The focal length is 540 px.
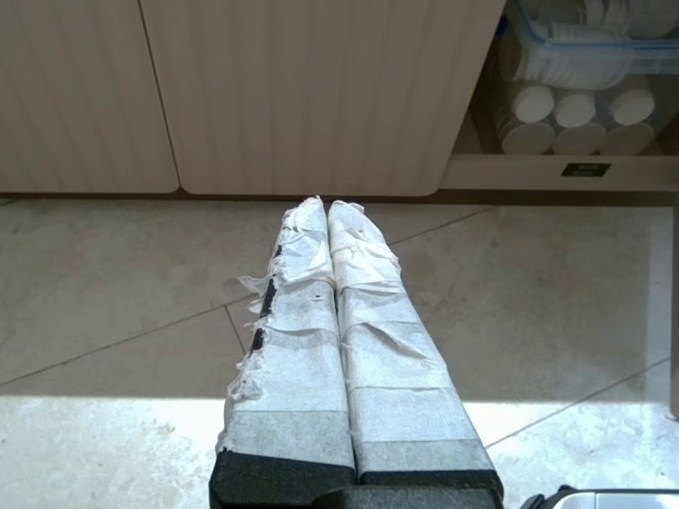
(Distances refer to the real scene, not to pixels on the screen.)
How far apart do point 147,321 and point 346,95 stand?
0.45m

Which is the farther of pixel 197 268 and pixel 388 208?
pixel 388 208

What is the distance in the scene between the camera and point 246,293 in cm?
86.3

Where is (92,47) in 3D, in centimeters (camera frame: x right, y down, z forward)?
(-31.2, -26.2, 65.5)

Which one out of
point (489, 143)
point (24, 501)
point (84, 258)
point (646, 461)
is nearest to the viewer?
point (24, 501)

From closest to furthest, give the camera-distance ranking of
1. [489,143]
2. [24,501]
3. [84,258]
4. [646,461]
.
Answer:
[24,501], [646,461], [84,258], [489,143]

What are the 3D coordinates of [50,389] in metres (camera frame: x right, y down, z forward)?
(-0.415, 0.194, 0.735)

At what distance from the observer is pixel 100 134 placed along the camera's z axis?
0.78 meters

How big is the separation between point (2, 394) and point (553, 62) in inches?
36.04

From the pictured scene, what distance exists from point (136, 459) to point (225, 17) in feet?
1.89

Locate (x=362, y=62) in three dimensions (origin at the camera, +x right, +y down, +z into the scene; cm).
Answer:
(2.8, -24.9, 70.9)

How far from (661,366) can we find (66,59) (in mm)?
948

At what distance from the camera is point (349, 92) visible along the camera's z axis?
0.75m

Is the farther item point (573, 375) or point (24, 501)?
point (573, 375)

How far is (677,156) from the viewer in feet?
3.14

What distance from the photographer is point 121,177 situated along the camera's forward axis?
0.86 metres

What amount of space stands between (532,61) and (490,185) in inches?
8.84

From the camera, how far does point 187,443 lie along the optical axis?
0.72 m

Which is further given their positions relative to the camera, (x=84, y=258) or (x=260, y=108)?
(x=84, y=258)

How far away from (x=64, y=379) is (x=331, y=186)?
510 millimetres

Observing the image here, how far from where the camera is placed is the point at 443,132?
2.706ft

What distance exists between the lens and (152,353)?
0.79 meters

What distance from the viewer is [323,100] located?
757 mm
